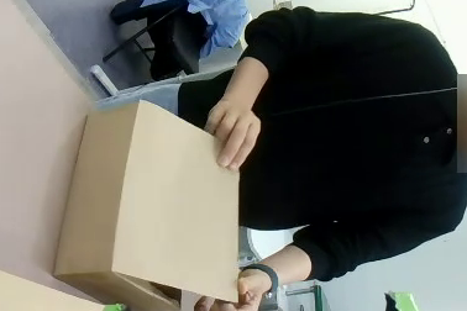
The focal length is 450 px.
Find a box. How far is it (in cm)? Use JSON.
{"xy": [150, 226], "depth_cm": 54.8}
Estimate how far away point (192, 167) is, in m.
0.652
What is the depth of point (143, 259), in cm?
51.8
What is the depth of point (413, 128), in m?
0.799
